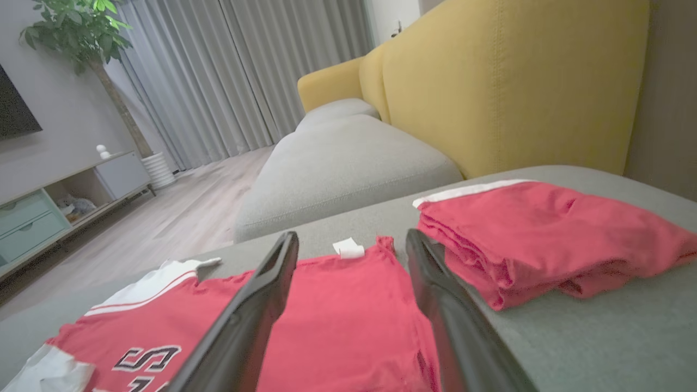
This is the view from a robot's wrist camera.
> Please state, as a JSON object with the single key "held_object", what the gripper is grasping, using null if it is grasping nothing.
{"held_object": null}
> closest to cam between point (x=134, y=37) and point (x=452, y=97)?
point (x=452, y=97)
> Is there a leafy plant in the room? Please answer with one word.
Yes
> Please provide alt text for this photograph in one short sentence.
A two-fingered gripper is positioned above red and white clothing on a grey and yellow sofa in a living room.
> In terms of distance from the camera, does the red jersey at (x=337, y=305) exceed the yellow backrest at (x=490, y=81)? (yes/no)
no
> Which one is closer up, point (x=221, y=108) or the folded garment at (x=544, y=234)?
the folded garment at (x=544, y=234)
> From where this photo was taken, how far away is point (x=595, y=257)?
0.17 meters
